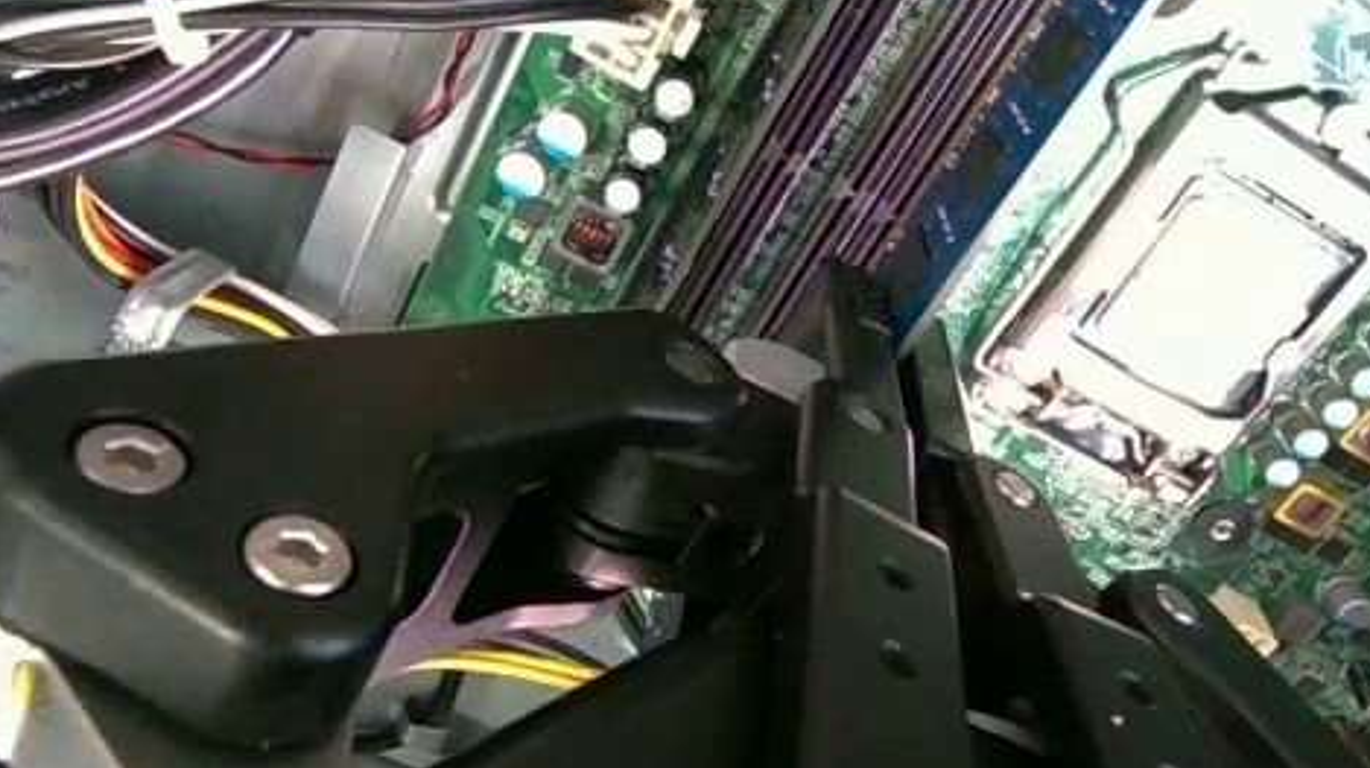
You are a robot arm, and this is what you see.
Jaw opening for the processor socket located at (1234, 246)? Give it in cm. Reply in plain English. The processor socket located at (1234, 246) is roughly 6.5 centimetres across.
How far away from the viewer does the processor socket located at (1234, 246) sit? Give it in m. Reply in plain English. In camera coordinates, the processor socket located at (1234, 246) has a depth of 0.192 metres.
